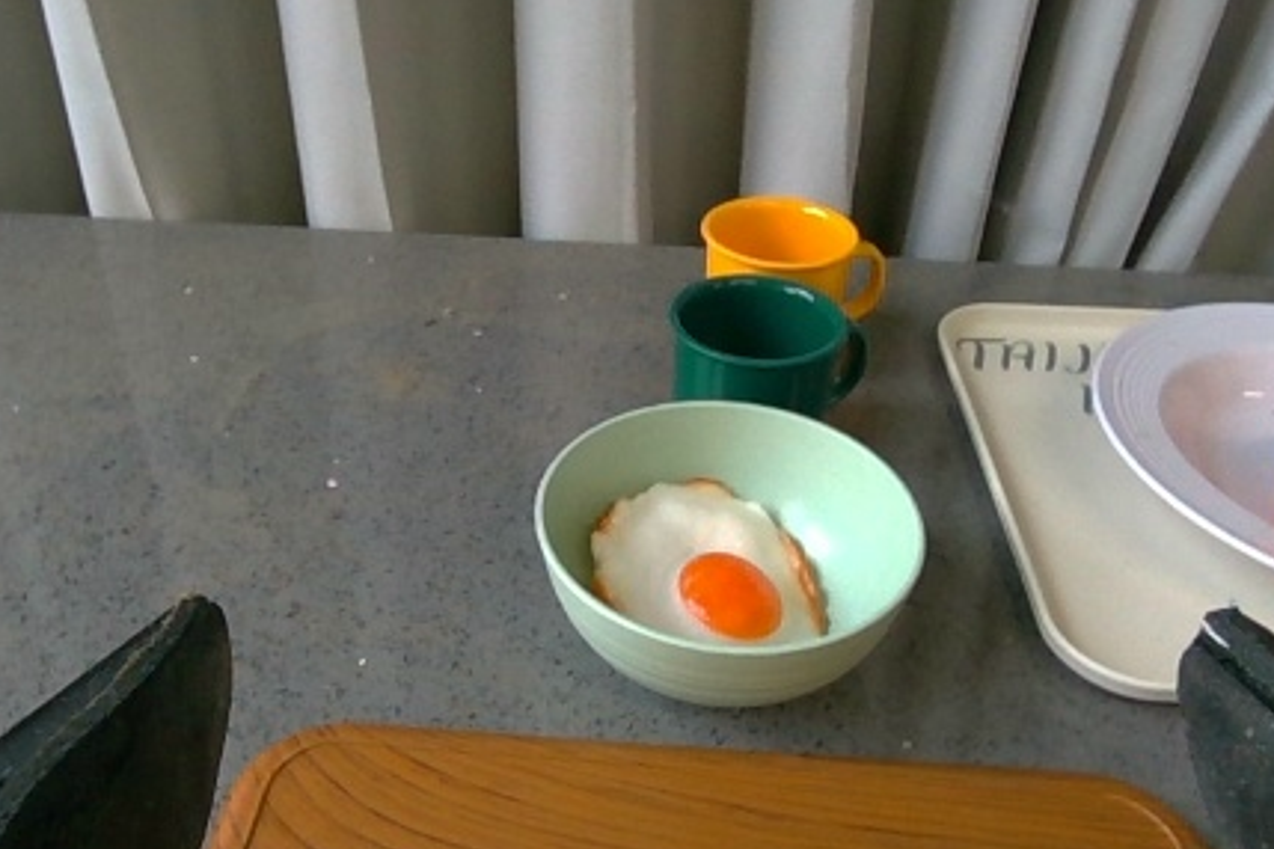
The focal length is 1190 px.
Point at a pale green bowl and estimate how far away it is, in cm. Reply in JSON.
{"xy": [844, 506], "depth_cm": 43.6}
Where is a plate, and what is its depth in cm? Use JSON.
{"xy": [1207, 390], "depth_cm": 55.4}
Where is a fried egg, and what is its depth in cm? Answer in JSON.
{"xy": [693, 559], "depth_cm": 42.3}
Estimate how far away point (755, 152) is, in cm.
67.5
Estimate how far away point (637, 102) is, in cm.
64.3
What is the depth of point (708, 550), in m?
0.43
